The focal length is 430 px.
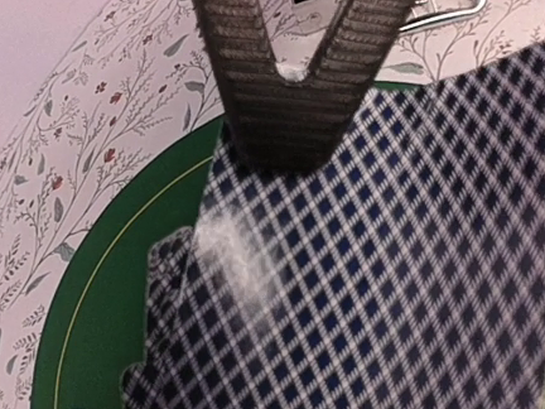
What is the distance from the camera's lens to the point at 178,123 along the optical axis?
36.4 centimetres

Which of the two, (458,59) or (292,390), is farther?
(458,59)

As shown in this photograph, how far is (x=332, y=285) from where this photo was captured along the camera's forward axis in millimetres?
62

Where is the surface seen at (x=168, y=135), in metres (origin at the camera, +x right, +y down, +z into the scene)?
(-0.090, -0.060, 0.362)

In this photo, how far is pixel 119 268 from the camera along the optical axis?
1.055ft

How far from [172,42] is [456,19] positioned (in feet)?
0.918

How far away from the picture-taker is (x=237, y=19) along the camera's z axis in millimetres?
62

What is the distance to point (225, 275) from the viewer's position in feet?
0.210

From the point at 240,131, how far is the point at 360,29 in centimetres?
2.5

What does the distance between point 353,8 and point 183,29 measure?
1.342 ft

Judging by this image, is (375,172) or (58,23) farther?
(58,23)

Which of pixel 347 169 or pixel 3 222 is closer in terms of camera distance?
pixel 347 169

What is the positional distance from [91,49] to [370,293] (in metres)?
0.542

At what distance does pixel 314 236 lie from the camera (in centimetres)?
6.5

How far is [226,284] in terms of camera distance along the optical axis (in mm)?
63

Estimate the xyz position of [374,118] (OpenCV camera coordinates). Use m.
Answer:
(0.017, -0.015, 0.071)

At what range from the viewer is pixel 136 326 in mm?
293

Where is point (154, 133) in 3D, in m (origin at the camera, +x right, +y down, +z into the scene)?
(-0.105, -0.064, 0.372)

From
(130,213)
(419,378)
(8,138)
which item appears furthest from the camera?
(8,138)

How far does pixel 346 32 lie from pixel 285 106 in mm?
15

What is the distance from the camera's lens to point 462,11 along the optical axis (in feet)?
0.958

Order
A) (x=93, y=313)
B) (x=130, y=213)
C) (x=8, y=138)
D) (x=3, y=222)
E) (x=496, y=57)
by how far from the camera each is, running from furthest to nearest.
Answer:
(x=8, y=138) > (x=3, y=222) > (x=130, y=213) > (x=93, y=313) > (x=496, y=57)
